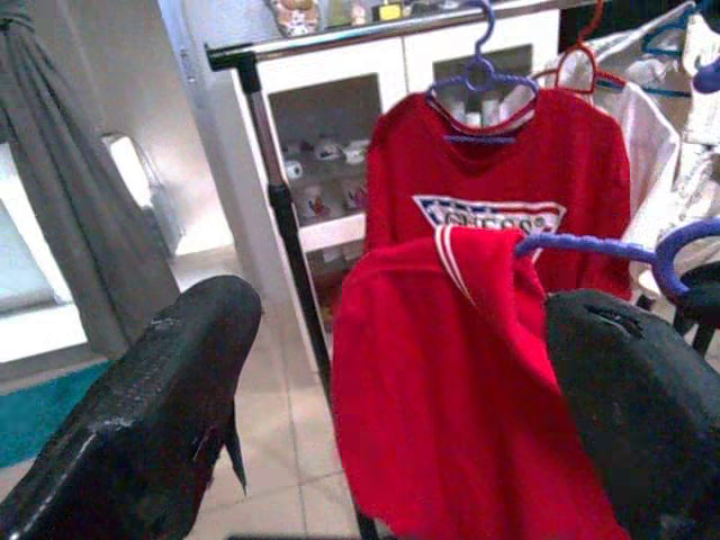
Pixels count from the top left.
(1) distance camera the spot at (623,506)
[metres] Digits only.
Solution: 0.076
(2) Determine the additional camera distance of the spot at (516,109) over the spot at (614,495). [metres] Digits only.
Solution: 0.535
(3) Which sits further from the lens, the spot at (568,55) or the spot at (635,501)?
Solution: spot at (568,55)
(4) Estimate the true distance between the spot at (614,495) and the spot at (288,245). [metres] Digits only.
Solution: 0.563
